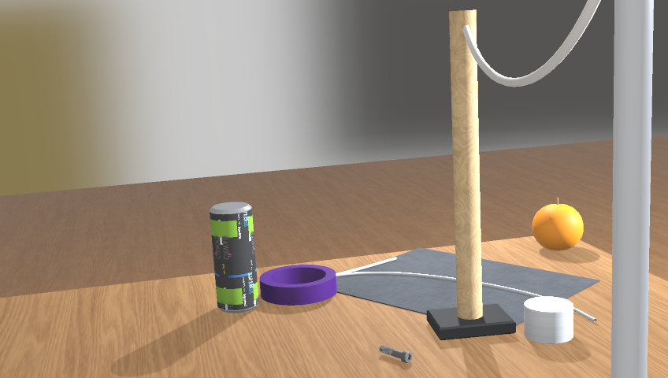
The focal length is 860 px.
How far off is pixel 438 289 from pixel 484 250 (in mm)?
205

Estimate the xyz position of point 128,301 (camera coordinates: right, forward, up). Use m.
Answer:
(-0.277, 1.155, -0.151)

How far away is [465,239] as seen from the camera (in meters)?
0.952

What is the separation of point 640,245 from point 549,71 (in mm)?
185

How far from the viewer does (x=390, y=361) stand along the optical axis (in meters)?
0.905

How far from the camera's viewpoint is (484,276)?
3.842 ft

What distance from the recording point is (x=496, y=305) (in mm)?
1009

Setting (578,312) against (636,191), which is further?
(578,312)

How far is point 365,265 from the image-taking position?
1.259 meters

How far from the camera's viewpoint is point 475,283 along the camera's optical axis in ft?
3.155

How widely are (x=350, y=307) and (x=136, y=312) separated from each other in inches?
10.89

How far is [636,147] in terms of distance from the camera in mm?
534

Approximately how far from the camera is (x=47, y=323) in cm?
108.5

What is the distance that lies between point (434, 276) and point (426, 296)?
0.076 meters

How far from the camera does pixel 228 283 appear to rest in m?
1.073

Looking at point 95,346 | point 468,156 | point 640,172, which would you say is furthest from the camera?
point 95,346

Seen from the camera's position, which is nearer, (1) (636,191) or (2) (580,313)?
(1) (636,191)

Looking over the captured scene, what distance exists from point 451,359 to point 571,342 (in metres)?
0.136

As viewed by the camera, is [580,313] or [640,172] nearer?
[640,172]

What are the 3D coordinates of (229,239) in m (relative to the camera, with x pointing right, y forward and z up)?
(-0.129, 1.062, -0.063)

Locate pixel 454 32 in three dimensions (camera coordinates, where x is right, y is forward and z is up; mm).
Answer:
(128, 912, 166)

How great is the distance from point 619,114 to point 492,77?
0.286m

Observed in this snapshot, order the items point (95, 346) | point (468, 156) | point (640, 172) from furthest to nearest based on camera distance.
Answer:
point (95, 346), point (468, 156), point (640, 172)
